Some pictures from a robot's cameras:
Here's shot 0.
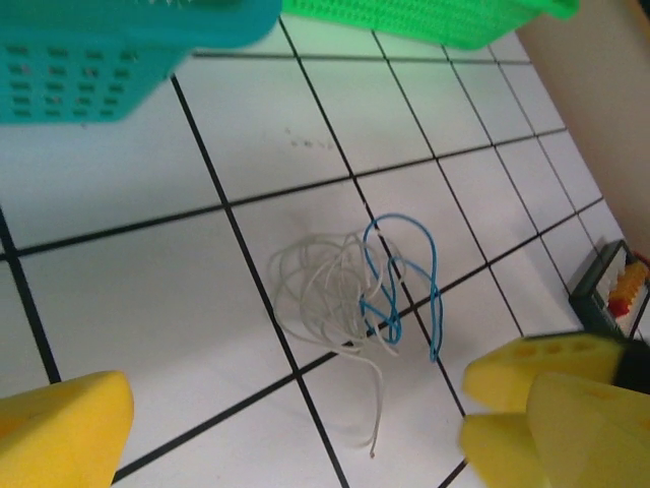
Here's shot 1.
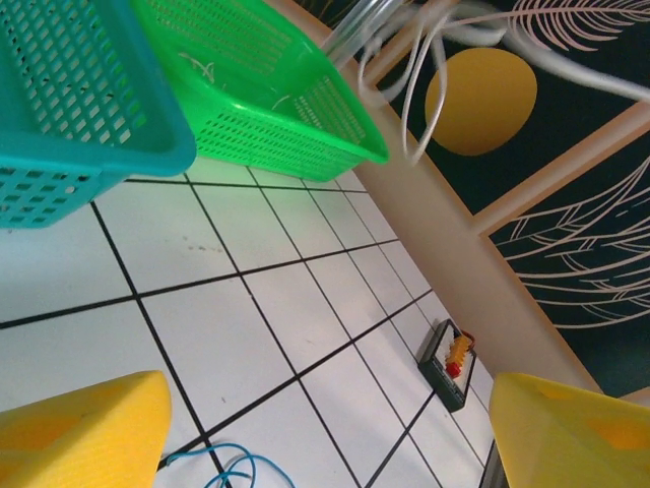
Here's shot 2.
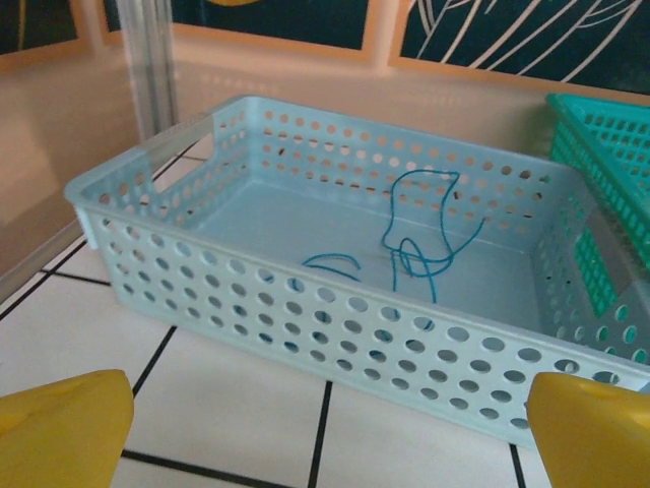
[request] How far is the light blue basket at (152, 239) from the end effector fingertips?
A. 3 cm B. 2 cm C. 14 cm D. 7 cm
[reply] C
